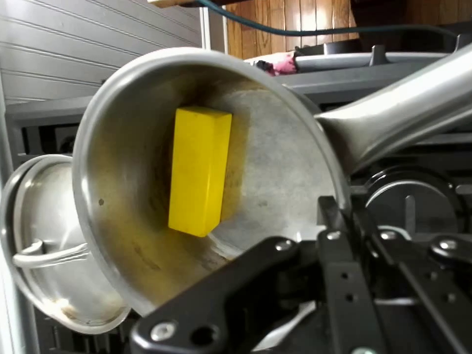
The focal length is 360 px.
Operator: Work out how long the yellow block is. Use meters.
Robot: 0.081 metres
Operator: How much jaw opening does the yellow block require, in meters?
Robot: 0.033 metres
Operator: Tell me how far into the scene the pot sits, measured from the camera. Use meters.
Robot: 0.216 metres
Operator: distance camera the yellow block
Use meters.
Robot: 0.218 metres
